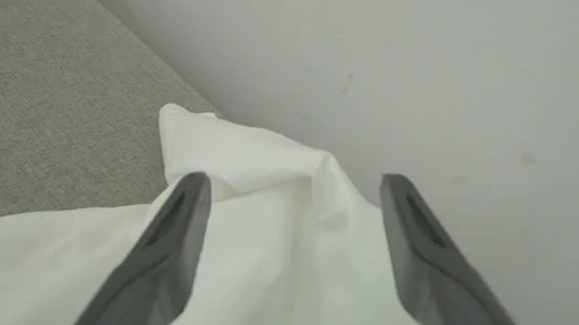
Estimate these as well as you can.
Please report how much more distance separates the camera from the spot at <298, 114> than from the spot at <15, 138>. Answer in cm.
14.3
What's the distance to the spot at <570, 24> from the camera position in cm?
22.1
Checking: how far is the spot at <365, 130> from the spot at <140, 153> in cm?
16.6
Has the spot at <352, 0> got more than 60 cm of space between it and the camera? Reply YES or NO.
NO
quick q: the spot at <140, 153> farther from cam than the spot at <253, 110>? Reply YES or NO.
NO
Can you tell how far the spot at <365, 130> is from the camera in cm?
33.7
